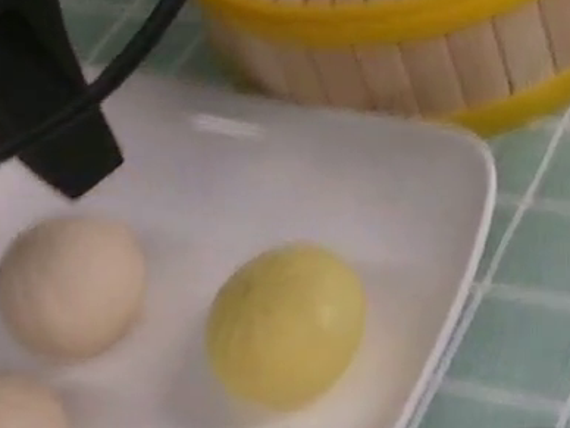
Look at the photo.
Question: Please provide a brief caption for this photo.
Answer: Rounded yellow and beige items in a white dish

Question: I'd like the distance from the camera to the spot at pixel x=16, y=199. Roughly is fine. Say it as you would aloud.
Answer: fifty-eight centimetres

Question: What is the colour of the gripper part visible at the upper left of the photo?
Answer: Black

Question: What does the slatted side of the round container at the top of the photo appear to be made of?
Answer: It appears to be made of wood or bamboo.

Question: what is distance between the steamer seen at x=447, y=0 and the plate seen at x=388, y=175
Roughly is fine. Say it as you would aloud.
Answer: seven centimetres

